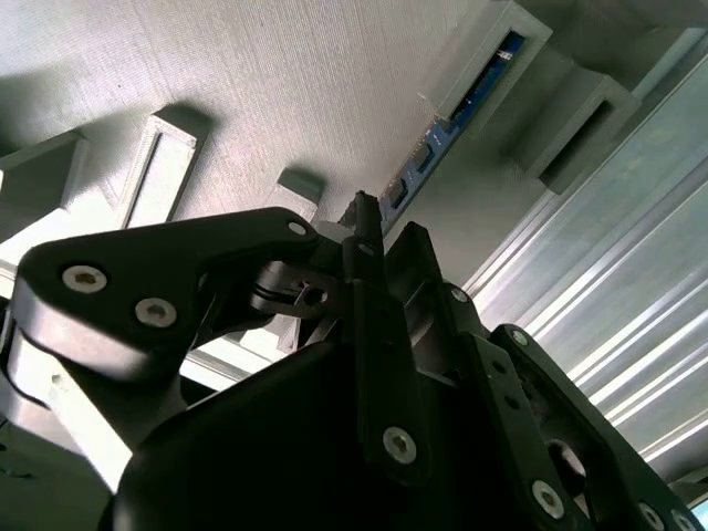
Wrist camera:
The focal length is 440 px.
[request] Please tell me the depth of pixel <635, 392> as seen from the camera.
[reply] 227 mm or so.
[request] How far from the camera would you say pixel <72, 117> is?
[reply] 158 mm from the camera.
[request] Check whether the distance from the camera to pixel <17, 435> is below 1000 mm. Answer yes or no.
[reply] no
[request] Any idea how far pixel <674, 202> is from pixel <17, 435>?
[reply] That's roughly 1845 mm.
[request] Which one is less deep in the scene, pixel <357, 405> or pixel <674, 202>?
[reply] I'd say pixel <357, 405>.
[request] How far off is pixel <516, 72> from whoever took this picture?
[reply] Somewhere near 124 mm.
[request] What depth would a depth sensor at the camera report for pixel <562, 439>?
[reply] 100 mm or so.
